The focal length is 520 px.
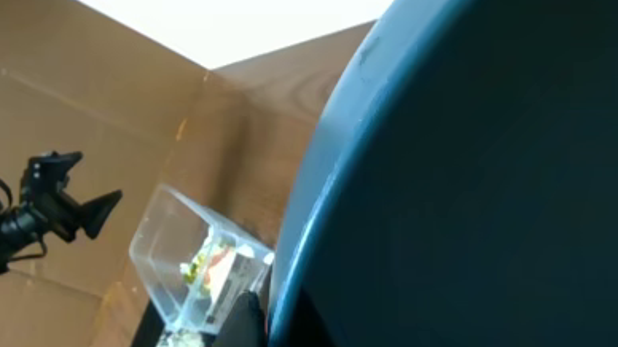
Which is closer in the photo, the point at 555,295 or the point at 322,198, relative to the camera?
the point at 322,198

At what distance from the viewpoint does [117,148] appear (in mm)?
1174

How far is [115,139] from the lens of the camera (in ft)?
3.846

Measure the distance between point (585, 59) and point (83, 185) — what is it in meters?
1.184

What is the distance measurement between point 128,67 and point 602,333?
1186mm

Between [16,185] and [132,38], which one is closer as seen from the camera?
[16,185]

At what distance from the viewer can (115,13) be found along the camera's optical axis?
3.831 ft

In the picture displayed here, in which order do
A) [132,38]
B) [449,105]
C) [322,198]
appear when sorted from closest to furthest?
[322,198] → [449,105] → [132,38]

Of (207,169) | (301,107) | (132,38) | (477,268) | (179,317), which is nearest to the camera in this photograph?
(477,268)

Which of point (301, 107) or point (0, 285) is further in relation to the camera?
point (0, 285)

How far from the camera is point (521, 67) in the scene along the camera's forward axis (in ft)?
0.331

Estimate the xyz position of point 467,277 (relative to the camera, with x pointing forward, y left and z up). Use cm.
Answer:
(12.6, -3.7, -2.4)

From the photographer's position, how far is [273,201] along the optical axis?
0.717m

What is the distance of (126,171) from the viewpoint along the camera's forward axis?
46.78 inches

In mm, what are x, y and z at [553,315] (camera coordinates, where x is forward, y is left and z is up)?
(139, -62, -36)

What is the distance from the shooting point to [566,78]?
106 millimetres

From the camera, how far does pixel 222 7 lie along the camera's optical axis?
865mm

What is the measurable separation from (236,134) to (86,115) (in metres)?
0.429

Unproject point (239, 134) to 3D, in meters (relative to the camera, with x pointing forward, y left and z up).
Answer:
(0.922, 0.126, 0.071)

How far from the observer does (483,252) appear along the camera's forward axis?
12.5 cm

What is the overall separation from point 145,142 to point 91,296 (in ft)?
1.249

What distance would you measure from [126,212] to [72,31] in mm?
437
